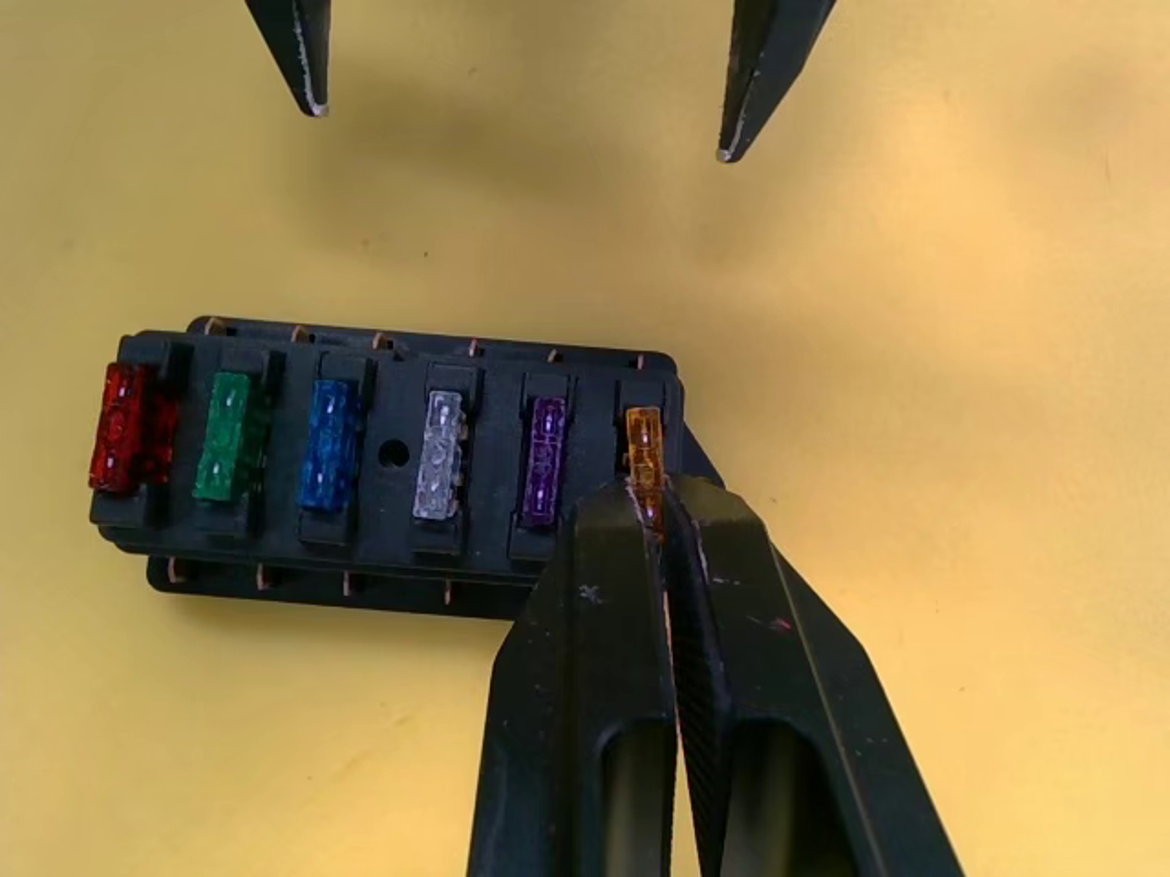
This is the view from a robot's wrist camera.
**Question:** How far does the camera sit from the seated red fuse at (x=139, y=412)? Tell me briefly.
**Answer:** It's 10 cm away.

